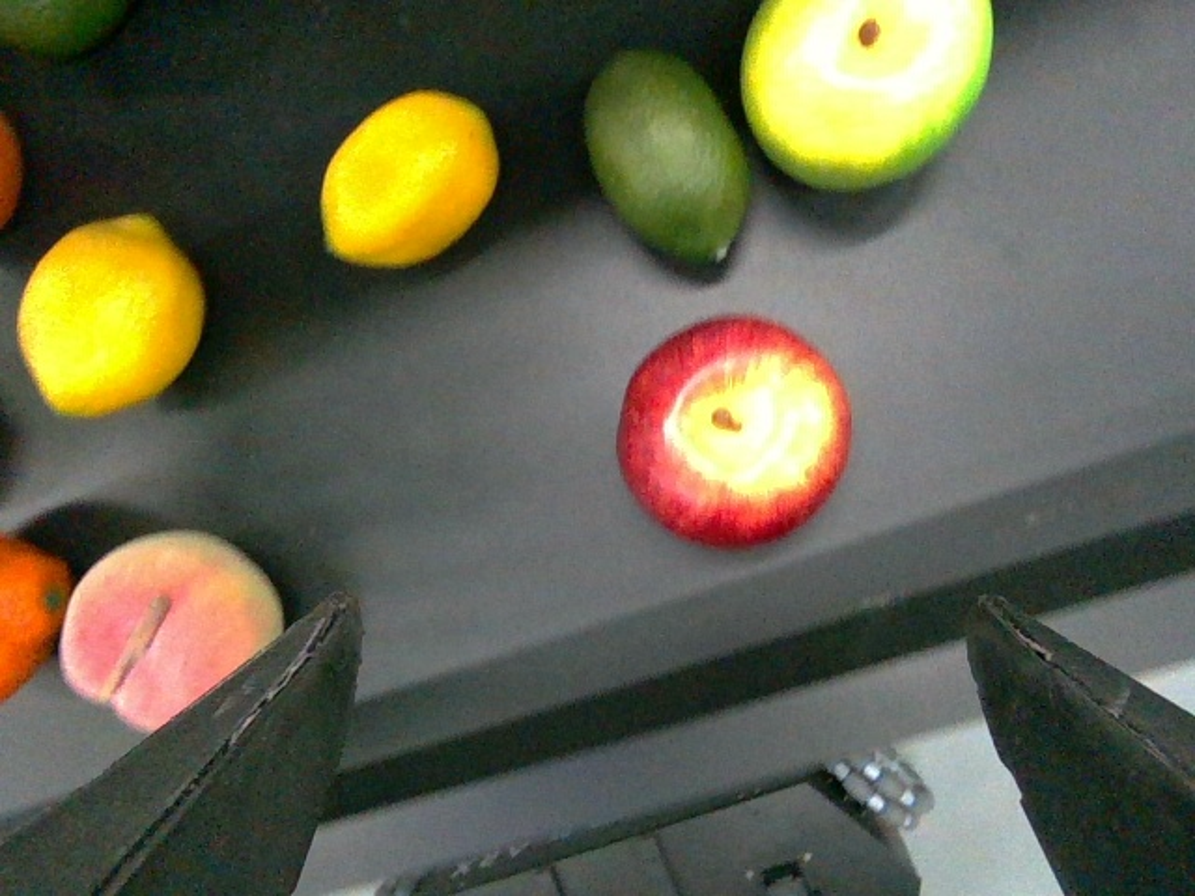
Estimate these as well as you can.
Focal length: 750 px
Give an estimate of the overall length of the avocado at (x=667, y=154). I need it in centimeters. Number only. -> 8.7
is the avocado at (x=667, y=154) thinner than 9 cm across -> Yes
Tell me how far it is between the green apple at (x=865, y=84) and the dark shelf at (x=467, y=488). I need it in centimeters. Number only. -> 22.3
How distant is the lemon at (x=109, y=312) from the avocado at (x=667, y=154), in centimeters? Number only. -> 24.3
